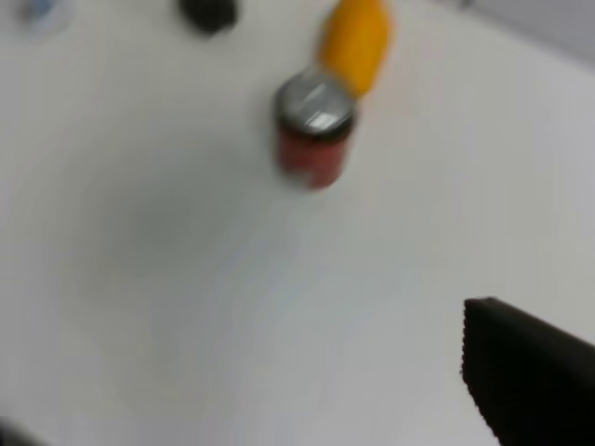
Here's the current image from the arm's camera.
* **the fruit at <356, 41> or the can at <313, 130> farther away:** The fruit.
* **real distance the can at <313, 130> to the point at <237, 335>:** 16.7 centimetres.
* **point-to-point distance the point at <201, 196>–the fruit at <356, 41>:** 19.7 centimetres.
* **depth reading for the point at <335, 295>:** 45.7 centimetres.
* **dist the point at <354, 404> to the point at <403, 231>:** 15.1 centimetres.
